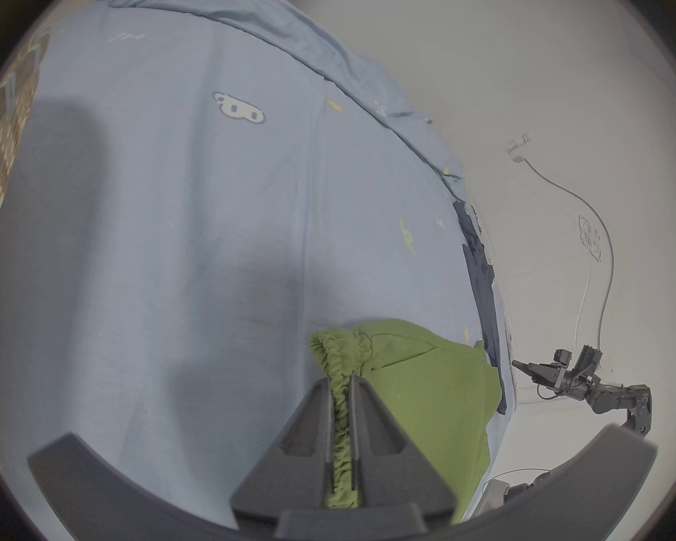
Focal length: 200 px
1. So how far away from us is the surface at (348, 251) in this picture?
I'd estimate 16.1 centimeters.
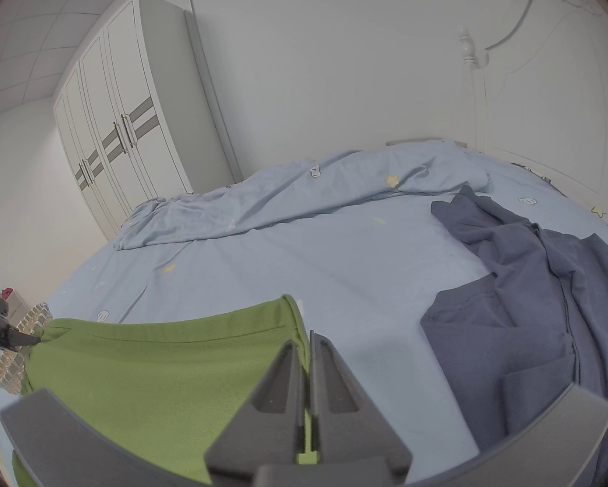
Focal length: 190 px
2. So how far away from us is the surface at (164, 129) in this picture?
I'd estimate 81.9 centimeters.
